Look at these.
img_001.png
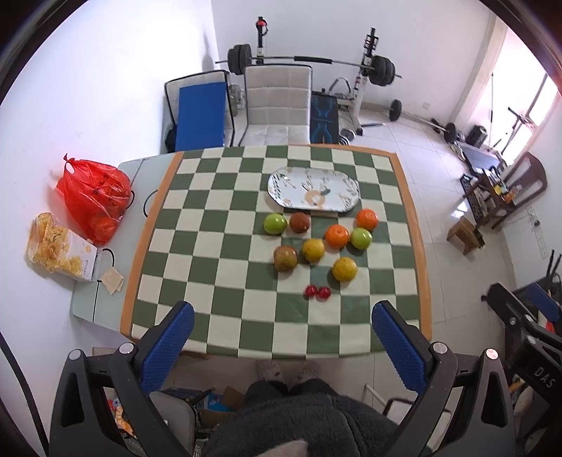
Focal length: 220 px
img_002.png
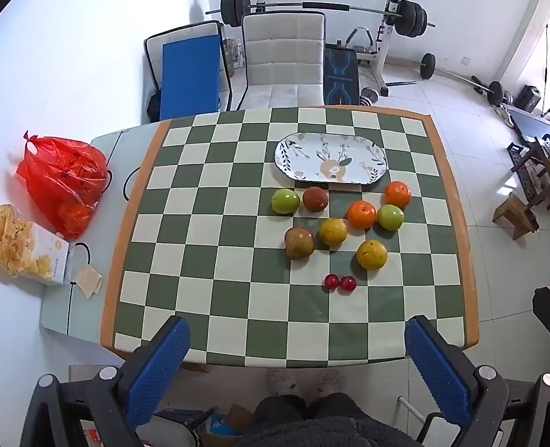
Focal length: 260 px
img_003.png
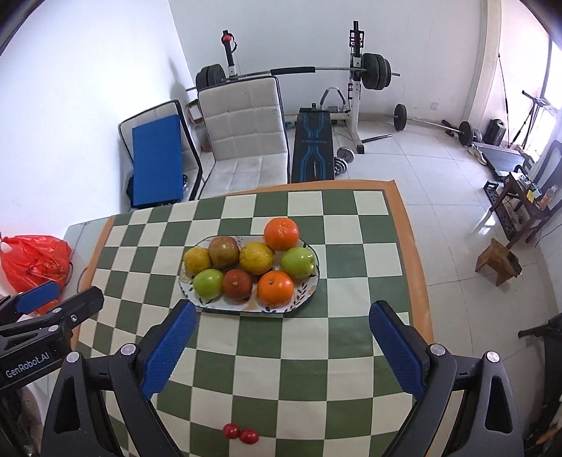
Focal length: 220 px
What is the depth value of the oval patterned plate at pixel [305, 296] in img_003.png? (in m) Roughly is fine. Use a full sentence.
The range from the camera to the oval patterned plate at pixel [305, 296] in img_003.png is 0.37 m.
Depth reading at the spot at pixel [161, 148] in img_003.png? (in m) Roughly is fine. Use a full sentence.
Along the camera's viewing axis, the spot at pixel [161, 148] in img_003.png is 0.95 m out.
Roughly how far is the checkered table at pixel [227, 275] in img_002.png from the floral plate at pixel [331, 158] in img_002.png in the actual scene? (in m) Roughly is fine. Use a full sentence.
The checkered table at pixel [227, 275] in img_002.png and the floral plate at pixel [331, 158] in img_002.png sit about 0.38 m from each other.
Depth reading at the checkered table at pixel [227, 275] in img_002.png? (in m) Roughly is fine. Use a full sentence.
The checkered table at pixel [227, 275] in img_002.png is at a depth of 0.53 m.
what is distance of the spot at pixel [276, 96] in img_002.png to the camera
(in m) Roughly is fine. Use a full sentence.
The spot at pixel [276, 96] in img_002.png is at a depth of 1.22 m.
